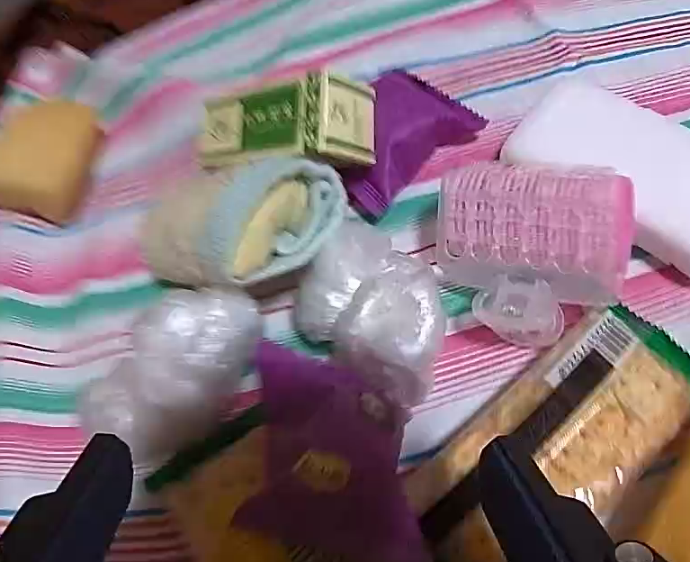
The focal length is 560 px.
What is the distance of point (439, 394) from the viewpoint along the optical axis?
190mm

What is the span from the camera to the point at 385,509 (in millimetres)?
142

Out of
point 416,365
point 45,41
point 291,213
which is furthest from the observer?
point 45,41

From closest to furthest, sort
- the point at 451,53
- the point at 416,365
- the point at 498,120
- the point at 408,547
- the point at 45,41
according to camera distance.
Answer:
the point at 408,547 < the point at 416,365 < the point at 498,120 < the point at 451,53 < the point at 45,41

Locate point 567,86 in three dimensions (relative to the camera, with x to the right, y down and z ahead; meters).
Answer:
(0.098, -0.084, 0.219)

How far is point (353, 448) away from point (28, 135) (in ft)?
0.775

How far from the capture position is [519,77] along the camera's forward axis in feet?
0.824

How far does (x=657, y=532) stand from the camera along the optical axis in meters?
0.129

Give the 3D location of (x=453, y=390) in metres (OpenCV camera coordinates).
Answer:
(0.038, 0.038, 0.189)

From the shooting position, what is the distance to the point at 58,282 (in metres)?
0.252

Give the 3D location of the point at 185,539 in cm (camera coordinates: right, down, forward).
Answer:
(-5.6, 9.4, 18.0)

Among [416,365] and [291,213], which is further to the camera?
[291,213]

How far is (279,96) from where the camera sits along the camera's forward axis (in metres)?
0.204

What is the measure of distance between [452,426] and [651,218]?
0.106 metres

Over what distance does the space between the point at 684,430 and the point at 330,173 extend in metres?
0.148

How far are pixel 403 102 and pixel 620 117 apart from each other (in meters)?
0.094

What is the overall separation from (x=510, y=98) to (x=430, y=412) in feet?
0.500

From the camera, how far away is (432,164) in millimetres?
239

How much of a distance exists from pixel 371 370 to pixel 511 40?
7.73 inches

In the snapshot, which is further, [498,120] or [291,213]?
[498,120]

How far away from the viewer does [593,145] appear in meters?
0.203

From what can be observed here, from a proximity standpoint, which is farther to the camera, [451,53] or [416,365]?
[451,53]

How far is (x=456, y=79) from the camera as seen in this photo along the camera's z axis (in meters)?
0.258
